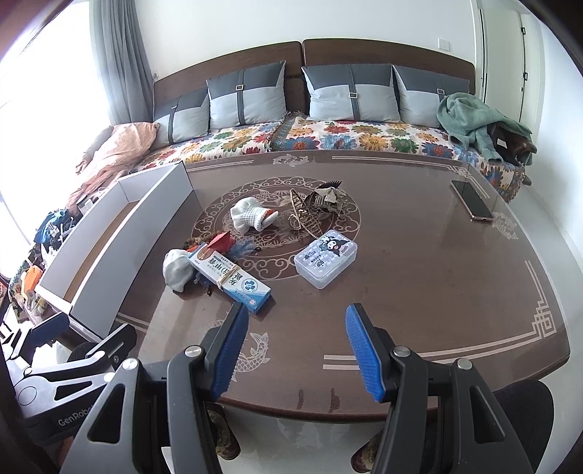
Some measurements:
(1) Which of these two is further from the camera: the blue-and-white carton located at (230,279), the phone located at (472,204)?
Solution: The phone.
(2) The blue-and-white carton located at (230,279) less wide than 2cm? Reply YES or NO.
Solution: NO.
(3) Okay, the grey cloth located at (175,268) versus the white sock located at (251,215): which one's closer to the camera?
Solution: The grey cloth.
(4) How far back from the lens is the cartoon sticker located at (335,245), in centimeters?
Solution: 34.7cm.
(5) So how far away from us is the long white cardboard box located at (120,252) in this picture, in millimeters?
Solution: 349mm.
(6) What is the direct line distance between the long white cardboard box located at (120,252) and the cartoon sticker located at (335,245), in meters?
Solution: 0.411m.
